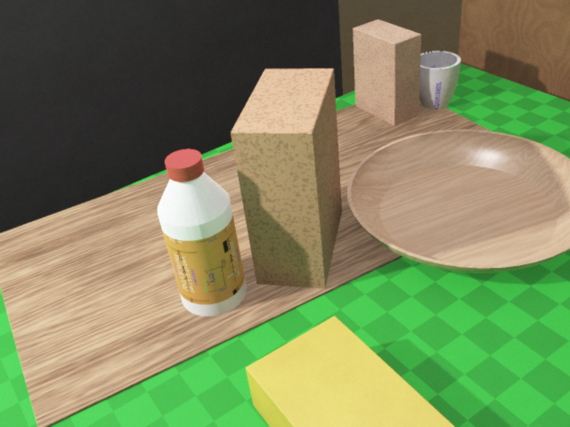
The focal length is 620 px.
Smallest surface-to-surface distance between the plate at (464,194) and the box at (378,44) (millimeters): 83
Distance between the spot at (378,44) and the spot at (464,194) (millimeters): 231
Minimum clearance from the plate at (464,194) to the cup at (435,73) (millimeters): 105
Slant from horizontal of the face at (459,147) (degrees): 41
